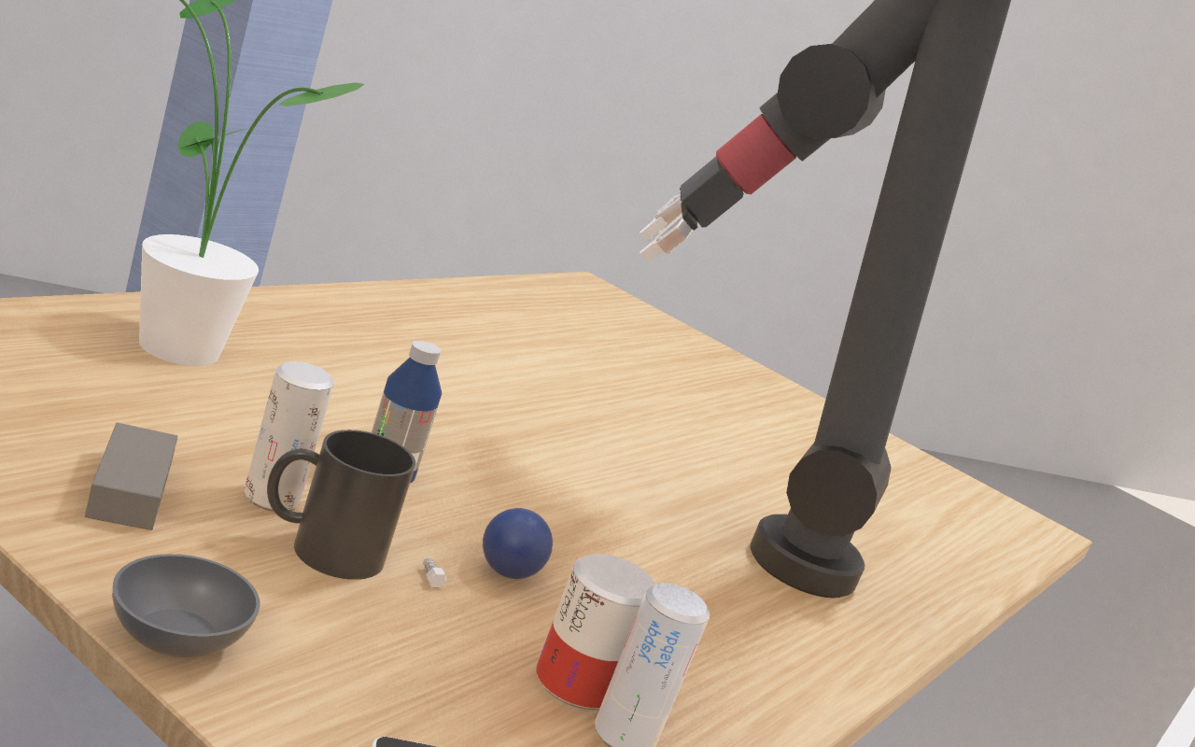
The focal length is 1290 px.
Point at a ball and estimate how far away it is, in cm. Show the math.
Pixel: (517, 542)
Opposite edges: (517, 508), (517, 578)
Size in the image = 578 - 508 = 70 px
Actual size ≈ 6.5 cm
Distance from the camera = focal length × actual size / size in the image = 1290 × 6.5 / 70 = 119.8 cm
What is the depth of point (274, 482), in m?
1.128
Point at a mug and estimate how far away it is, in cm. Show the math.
Pixel: (347, 502)
Opposite edges: (312, 567), (354, 430)
Size in the image = √((354 - 312)² + (567 - 430)²) = 143 px
Actual size ≈ 12.7 cm
Distance from the camera = focal length × actual size / size in the image = 1290 × 12.7 / 143 = 114.6 cm
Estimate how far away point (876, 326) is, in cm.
134.2
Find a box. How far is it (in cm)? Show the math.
Pixel: (132, 476)
Opposite edges: (98, 468), (164, 484)
Size in the image = √((164 - 98)² + (484 - 468)²) = 68 px
Actual size ≈ 5.6 cm
Distance from the camera = focal length × actual size / size in the image = 1290 × 5.6 / 68 = 106.2 cm
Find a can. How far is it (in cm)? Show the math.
Pixel: (591, 628)
Opposite edges: (558, 700), (621, 558)
Size in the image = √((621 - 558)² + (700 - 558)²) = 155 px
Actual size ≈ 12.6 cm
Distance from the camera = focal length × actual size / size in the image = 1290 × 12.6 / 155 = 104.9 cm
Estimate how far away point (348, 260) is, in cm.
374.3
